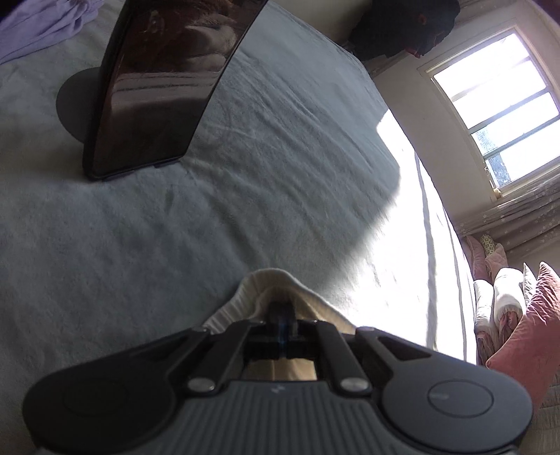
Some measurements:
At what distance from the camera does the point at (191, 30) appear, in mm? Roughly 84 mm.
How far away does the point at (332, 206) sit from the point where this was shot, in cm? Depth: 25.5 cm.
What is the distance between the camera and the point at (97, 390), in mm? 49 mm from the camera.
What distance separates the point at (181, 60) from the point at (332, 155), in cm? roughly 24.7 cm
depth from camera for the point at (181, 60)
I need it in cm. Maybe 9.5 cm.
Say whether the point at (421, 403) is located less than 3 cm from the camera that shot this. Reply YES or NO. NO
